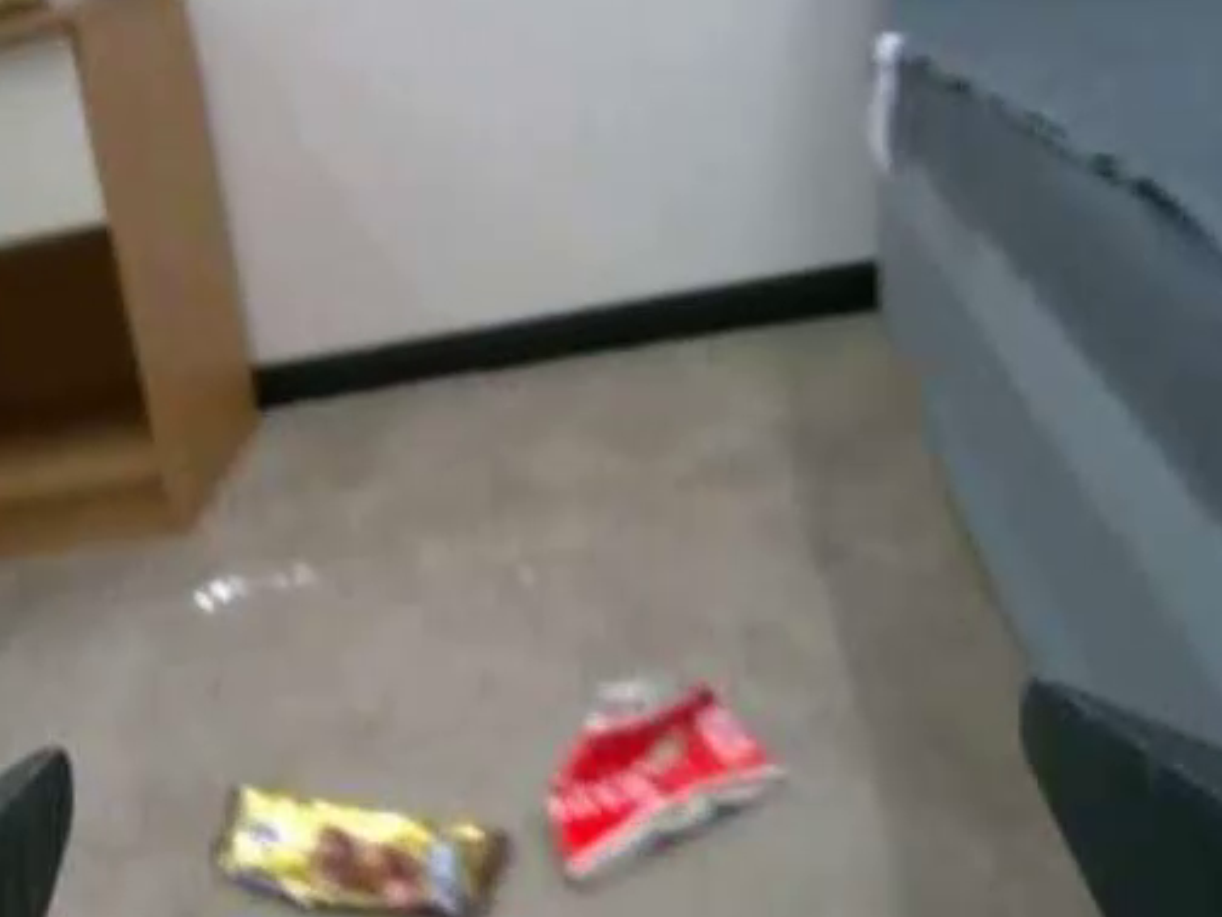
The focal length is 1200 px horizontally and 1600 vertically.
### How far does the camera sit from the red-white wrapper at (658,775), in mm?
About 807 millimeters

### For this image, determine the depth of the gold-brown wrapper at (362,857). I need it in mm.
About 816 millimeters

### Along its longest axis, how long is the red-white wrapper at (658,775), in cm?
About 15.1 centimeters

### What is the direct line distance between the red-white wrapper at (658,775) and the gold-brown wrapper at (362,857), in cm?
About 20.4 centimeters

